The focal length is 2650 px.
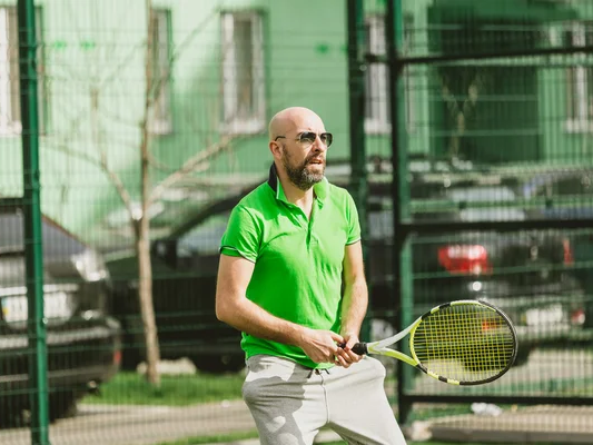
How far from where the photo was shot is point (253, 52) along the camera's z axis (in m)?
19.1

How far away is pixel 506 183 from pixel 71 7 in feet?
11.0

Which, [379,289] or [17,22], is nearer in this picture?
[17,22]

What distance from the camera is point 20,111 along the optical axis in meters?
16.7

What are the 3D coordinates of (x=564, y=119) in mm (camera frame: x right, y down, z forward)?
(1887, -724, 18658)

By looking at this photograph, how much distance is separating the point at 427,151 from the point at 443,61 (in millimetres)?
1774

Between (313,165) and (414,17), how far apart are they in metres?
8.43

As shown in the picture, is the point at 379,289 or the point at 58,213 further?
the point at 379,289

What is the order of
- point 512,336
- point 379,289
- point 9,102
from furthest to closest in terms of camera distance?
point 379,289 → point 9,102 → point 512,336

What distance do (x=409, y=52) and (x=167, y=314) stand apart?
247 centimetres

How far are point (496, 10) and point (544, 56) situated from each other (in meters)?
2.62

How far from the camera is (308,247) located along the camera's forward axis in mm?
11077

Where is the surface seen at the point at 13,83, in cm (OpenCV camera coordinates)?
(-178, -87, 1671)

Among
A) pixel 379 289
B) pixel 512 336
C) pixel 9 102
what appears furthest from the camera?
pixel 379 289

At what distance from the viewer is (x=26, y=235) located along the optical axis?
54.6ft

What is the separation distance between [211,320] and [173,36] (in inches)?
83.5

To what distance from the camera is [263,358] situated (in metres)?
11.1

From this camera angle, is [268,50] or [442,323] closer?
[442,323]

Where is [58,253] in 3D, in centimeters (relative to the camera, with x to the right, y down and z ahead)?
(-162, 21, 1799)

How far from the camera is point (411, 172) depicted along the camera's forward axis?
64.1 feet

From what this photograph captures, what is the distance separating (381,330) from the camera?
2083 centimetres

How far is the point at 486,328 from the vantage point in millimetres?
11842

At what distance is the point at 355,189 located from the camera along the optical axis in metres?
18.6
